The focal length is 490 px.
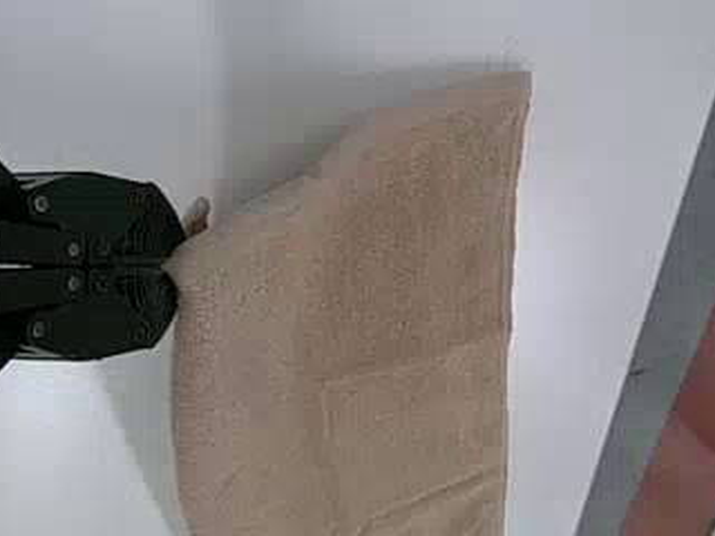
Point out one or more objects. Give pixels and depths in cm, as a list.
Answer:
- towel [412,257]: 32.4 cm

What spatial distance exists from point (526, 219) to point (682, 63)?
0.477 ft

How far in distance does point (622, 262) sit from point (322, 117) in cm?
28.9

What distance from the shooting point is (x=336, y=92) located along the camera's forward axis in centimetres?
27.1

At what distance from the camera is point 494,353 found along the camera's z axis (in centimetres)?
39.9

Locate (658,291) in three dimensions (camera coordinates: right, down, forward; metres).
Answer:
(1.096, 0.086, 1.775)

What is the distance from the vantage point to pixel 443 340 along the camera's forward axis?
0.37 metres

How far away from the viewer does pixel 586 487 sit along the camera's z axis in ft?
1.92

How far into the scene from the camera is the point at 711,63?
0.34 metres

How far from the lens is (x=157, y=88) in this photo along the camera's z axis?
0.24m

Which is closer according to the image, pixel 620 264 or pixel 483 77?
pixel 483 77

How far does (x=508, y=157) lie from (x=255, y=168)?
0.16m

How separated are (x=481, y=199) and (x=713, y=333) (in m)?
2.27

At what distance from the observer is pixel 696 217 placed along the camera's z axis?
1.64 metres

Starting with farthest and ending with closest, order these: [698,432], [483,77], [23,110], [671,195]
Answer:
[698,432] > [671,195] > [483,77] > [23,110]

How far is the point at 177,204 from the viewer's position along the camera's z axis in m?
0.27

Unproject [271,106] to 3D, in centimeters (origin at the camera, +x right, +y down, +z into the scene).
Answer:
(-4.7, -8.9, 26.3)

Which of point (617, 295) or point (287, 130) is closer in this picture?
point (287, 130)
